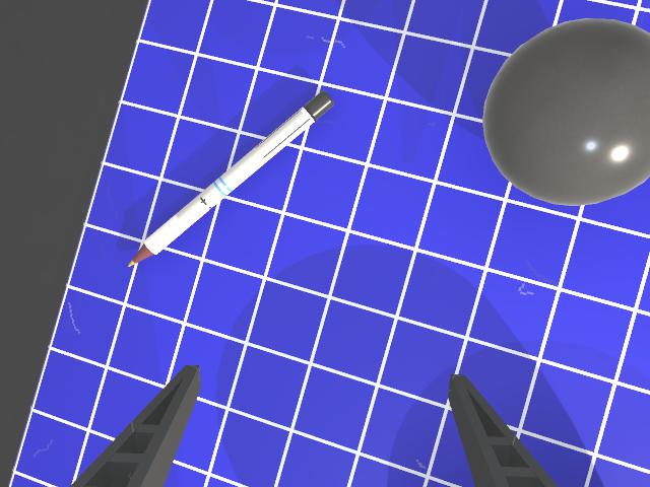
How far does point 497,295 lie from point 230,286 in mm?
103

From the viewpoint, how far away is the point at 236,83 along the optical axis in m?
0.209

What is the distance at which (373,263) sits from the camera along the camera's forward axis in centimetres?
19.8

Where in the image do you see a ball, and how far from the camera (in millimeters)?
[573,113], 138 millimeters

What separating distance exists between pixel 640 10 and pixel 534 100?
8.6 cm

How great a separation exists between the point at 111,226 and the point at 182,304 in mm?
45

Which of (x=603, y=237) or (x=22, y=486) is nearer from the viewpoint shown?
(x=603, y=237)

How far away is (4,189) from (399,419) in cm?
108.8

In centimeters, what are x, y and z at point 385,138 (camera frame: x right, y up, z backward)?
(2.3, 4.1, -20.0)

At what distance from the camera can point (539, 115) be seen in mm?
143

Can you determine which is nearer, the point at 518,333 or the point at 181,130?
the point at 518,333

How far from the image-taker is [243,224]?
0.675ft

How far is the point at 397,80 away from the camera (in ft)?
0.656

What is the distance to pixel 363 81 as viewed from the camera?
0.662ft

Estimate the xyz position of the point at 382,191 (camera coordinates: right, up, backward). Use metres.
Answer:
(0.022, 0.020, -0.199)

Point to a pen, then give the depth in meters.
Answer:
(235, 176), 0.200 meters

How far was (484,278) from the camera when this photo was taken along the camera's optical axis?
192 mm

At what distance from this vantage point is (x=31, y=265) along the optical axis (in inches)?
40.03
